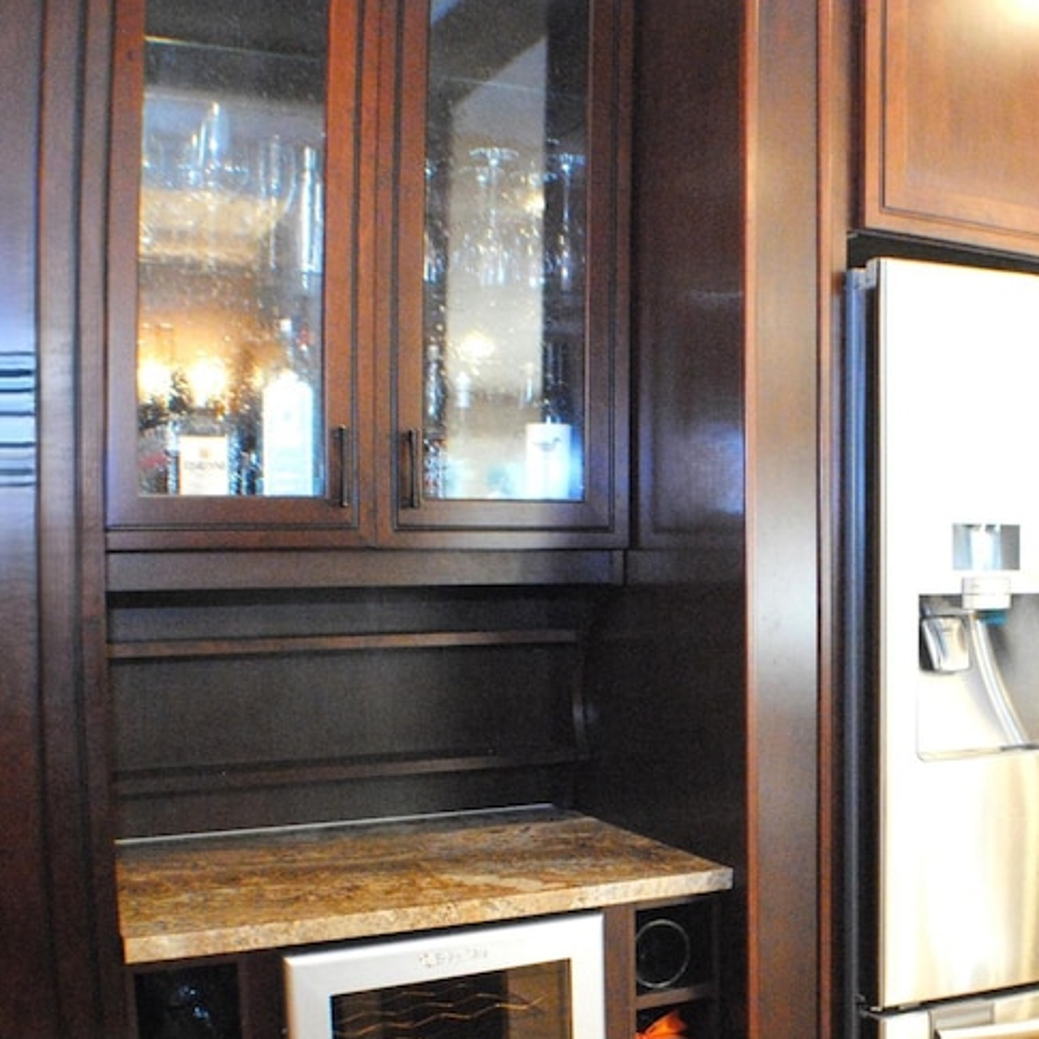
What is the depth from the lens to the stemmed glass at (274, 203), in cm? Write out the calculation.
Edges: (276, 137), (271, 269)
Physical size across the line of sight ≈ 20.1 cm
Size in pixels = √((276 - 271)² + (269 - 137)²) = 132 px
Focal length ≈ 1100 px
Distance from the camera = focal length × physical size / size in pixels = 1100 × 20.1 / 132 = 167.5 cm
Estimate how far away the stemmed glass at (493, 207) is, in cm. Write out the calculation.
Edges: (494, 145), (480, 285)
Physical size across the line of sight ≈ 23.2 cm
Size in pixels = √((494 - 480)² + (285 - 145)²) = 141 px
Distance from the camera = focal length × physical size / size in pixels = 1100 × 23.2 / 141 = 181.0 cm
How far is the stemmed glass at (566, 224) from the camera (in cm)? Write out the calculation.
Edges: (564, 152), (563, 295)
Physical size across the line of sight ≈ 24.1 cm
Size in pixels = √((564 - 563)² + (295 - 152)²) = 143 px
Distance from the camera = focal length × physical size / size in pixels = 1100 × 24.1 / 143 = 185.4 cm
